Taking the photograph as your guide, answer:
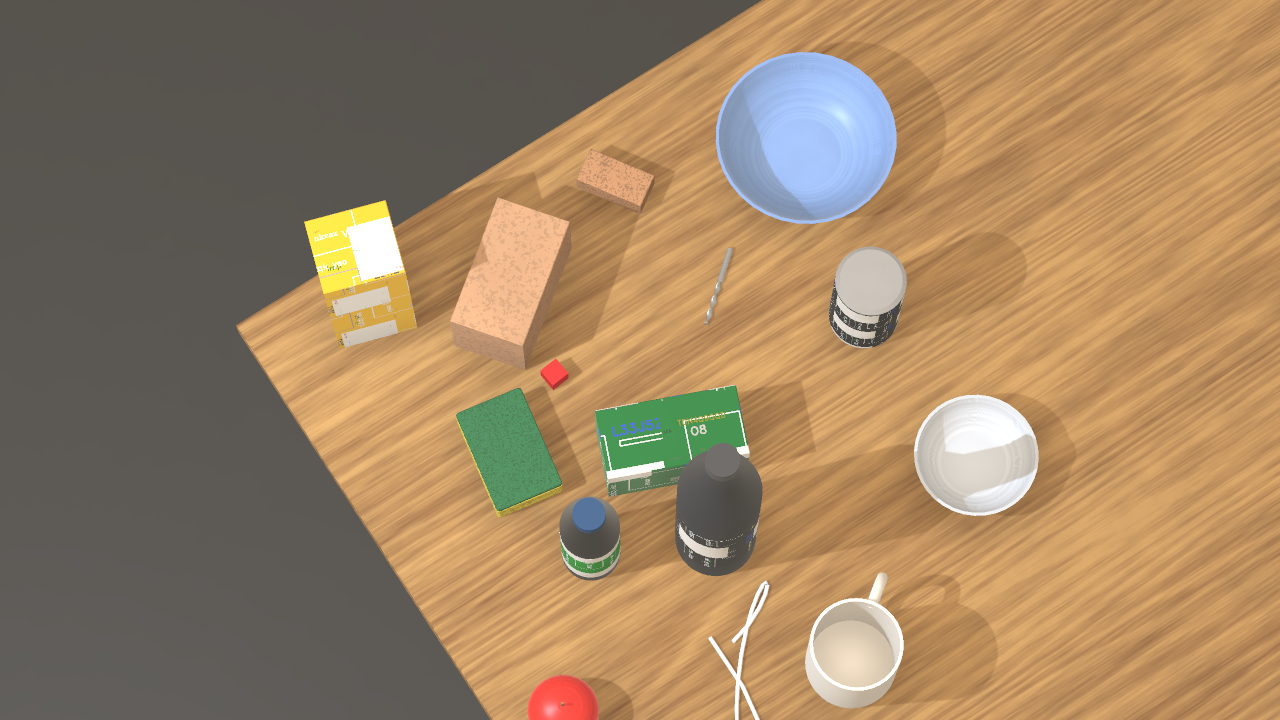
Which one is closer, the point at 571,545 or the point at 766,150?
the point at 571,545

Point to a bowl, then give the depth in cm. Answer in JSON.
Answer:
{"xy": [976, 455], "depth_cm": 343.9}

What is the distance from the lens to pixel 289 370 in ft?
11.368

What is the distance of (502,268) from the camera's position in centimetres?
340.1

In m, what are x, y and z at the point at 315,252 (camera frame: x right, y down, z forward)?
(-0.293, -0.097, 3.301)

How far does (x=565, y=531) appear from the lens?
3.300 m

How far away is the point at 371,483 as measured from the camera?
3436 mm

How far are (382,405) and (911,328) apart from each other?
0.507m

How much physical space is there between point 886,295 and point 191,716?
130.2 cm

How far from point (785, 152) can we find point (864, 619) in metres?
0.465

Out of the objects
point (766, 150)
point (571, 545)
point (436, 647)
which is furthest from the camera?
point (436, 647)

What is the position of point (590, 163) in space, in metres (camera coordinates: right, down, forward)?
(-0.047, -0.188, 3.492)

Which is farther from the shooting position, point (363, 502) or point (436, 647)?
point (436, 647)

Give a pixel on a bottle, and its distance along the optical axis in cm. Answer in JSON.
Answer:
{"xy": [590, 538], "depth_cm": 328.5}

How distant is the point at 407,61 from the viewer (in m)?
4.521

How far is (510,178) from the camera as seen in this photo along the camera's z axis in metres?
3.516

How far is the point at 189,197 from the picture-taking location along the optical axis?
447.5cm

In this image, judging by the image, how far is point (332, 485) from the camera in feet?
14.368

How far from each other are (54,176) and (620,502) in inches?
51.63
